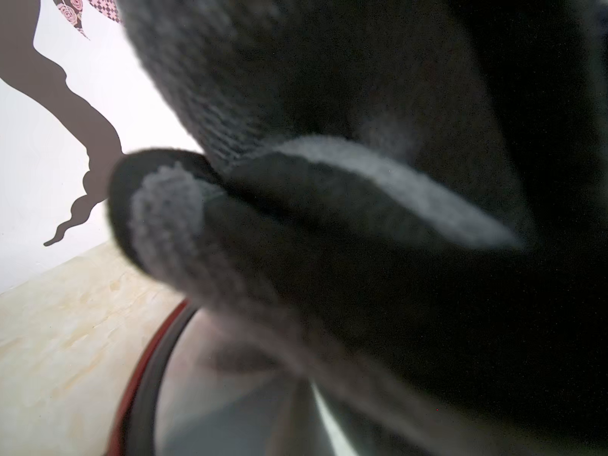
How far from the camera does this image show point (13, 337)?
0.30 metres

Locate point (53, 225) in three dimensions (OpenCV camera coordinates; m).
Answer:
(-0.398, -0.005, 0.396)

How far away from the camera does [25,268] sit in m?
0.39

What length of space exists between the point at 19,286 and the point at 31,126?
0.694 feet

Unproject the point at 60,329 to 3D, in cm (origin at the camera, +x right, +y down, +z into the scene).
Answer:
(-29.2, 11.4, 30.3)

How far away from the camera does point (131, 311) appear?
1.037 feet

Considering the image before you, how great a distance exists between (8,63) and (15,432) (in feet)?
1.28

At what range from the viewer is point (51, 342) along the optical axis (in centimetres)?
29.0

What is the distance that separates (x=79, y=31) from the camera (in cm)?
34.0

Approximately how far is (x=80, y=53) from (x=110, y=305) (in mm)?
335

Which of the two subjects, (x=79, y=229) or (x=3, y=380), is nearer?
(x=3, y=380)

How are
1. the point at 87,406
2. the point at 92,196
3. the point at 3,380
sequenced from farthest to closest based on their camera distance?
the point at 92,196 → the point at 3,380 → the point at 87,406

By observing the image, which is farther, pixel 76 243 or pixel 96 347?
pixel 76 243

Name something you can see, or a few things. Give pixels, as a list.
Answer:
- cloth (326, 220)

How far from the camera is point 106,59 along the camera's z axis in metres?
0.37

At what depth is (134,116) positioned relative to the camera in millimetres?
424

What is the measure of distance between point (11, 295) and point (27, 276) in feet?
0.11

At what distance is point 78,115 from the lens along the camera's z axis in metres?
0.37
